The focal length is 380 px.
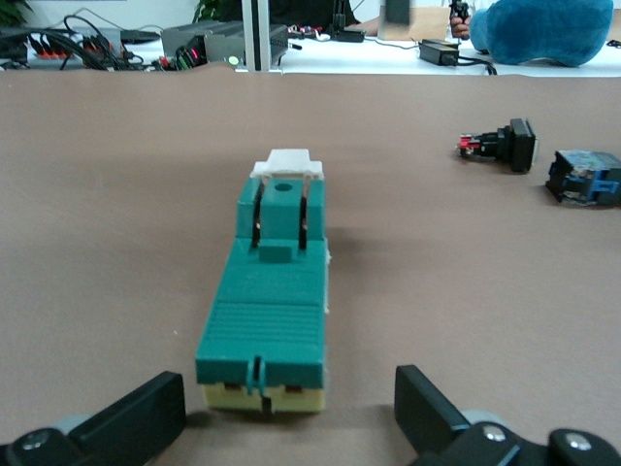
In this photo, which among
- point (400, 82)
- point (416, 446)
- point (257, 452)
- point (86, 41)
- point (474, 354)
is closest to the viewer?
point (416, 446)

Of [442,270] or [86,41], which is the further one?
[86,41]

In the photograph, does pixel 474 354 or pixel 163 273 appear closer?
pixel 474 354

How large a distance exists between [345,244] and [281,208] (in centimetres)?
6.9

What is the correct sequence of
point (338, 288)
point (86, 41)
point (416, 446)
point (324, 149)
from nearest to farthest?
1. point (416, 446)
2. point (338, 288)
3. point (324, 149)
4. point (86, 41)

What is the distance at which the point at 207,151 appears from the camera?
349mm

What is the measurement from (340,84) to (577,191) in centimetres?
40.2

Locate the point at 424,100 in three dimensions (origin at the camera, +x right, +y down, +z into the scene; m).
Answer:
(0.153, -0.188, 0.515)

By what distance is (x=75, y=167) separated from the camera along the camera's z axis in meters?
0.32

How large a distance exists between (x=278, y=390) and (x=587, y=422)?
0.11 metres

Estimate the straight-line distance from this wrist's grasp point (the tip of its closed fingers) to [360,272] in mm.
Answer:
70

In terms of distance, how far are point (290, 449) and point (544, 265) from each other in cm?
17.5

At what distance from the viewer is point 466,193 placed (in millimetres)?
288

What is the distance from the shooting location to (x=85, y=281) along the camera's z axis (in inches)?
7.76

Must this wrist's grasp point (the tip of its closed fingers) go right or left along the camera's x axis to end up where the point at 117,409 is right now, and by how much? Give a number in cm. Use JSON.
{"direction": "left", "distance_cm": 4.9}

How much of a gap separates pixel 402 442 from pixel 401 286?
0.08 m

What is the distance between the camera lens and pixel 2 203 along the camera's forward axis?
264 millimetres

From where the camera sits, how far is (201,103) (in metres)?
0.49

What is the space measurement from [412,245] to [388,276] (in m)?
0.04

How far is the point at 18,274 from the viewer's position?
0.20 meters

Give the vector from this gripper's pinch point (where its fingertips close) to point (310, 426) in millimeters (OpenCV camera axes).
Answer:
(9, 5, -31)

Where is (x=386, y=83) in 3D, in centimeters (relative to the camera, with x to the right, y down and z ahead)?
(11.7, -24.8, 60.2)

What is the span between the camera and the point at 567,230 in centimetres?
24.6

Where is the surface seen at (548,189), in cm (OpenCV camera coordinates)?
(18.7, -3.8, 29.7)

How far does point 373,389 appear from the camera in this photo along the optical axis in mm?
146

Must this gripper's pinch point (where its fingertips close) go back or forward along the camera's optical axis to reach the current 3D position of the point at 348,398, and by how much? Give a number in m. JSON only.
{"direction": "back", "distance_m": 0.021}

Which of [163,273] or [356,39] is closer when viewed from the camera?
[163,273]
